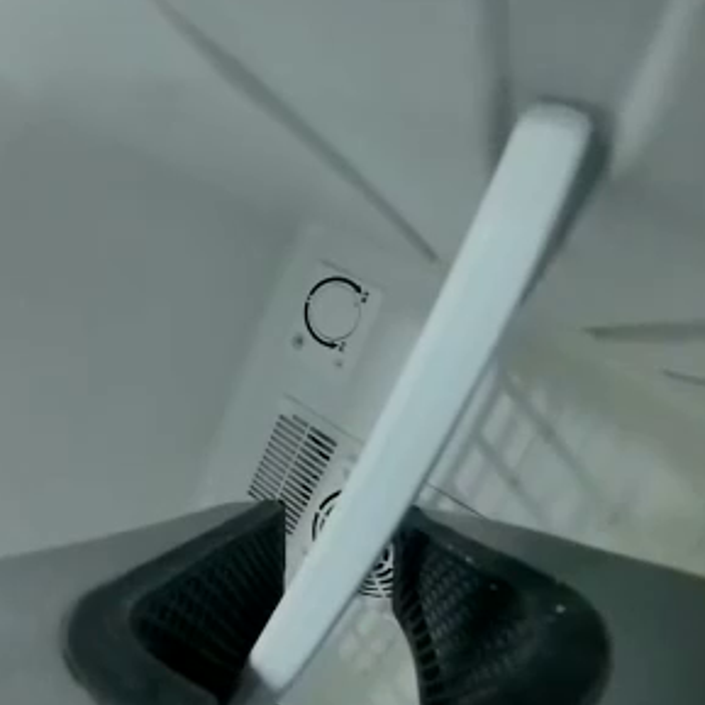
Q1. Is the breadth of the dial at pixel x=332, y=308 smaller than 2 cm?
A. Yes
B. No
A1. B. No

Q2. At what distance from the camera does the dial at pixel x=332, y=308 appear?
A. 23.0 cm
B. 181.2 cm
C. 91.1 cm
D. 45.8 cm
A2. A. 23.0 cm

